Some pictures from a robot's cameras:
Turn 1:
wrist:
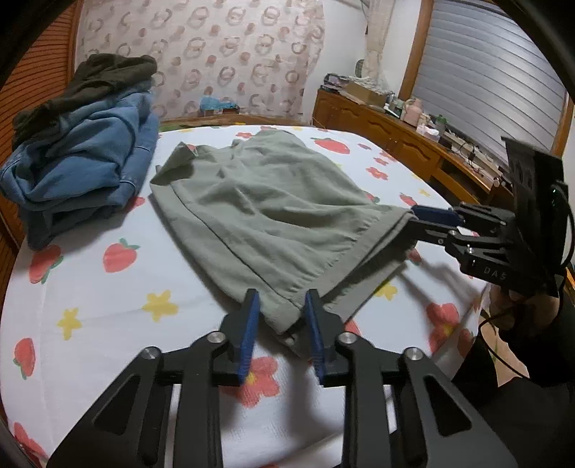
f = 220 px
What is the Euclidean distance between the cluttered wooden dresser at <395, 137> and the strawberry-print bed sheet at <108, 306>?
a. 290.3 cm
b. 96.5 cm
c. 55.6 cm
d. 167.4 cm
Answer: d
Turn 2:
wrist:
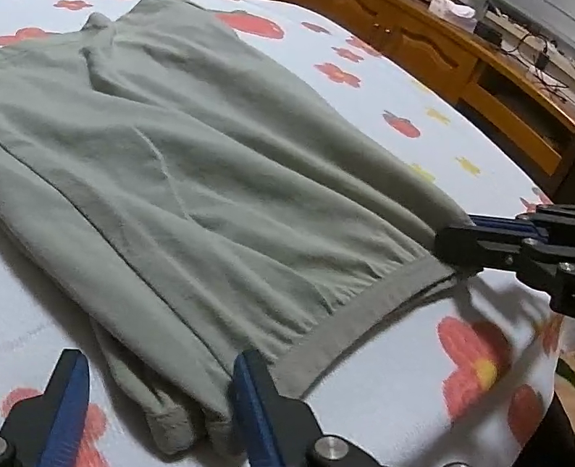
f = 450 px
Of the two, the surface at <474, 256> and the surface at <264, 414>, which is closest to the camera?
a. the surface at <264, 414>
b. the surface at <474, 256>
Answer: a
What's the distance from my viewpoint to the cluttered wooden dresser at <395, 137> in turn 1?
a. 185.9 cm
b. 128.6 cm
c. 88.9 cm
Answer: b
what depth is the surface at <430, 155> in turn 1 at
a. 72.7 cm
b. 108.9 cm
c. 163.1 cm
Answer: b
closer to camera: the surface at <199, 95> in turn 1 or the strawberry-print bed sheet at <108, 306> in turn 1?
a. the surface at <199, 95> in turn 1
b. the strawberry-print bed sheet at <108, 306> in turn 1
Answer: b
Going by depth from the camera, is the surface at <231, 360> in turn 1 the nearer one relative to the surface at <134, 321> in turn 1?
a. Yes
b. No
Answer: a
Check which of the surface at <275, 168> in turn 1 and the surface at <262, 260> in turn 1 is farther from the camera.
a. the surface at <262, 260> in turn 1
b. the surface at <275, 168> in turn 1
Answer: b
